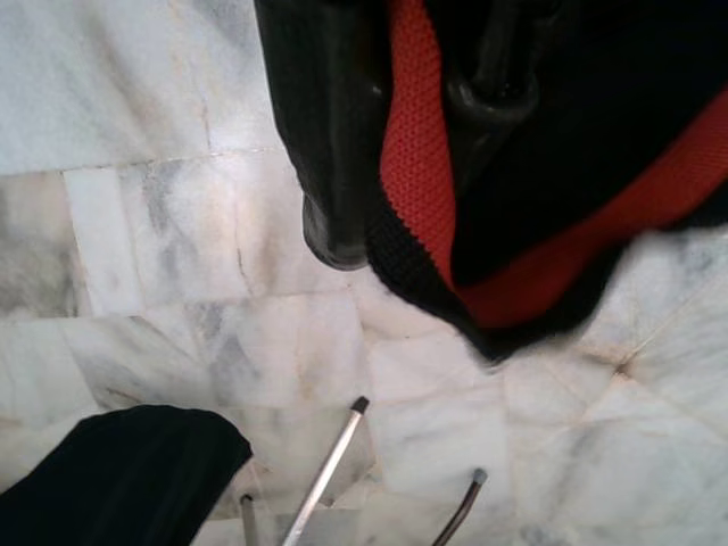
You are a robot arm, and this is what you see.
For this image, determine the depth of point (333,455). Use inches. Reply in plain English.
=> Measured from the camera, point (333,455) is 36.1 inches away.
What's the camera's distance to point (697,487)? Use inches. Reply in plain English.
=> From where the picture was taken, point (697,487) is about 36.7 inches away.
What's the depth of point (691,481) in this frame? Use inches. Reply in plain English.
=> Relative to the camera, point (691,481) sits at a depth of 36.5 inches.
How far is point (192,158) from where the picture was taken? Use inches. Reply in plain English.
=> Point (192,158) sits 32.0 inches from the camera.
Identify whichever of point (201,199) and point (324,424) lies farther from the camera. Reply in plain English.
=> Between point (201,199) and point (324,424), the object deeper in the scene is point (324,424).
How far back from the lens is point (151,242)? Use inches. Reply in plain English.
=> From the viewpoint of this photo, point (151,242) is 35.3 inches away.
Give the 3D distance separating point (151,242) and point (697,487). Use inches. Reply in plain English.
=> A straight line from point (151,242) to point (697,487) would be 48.5 inches long.
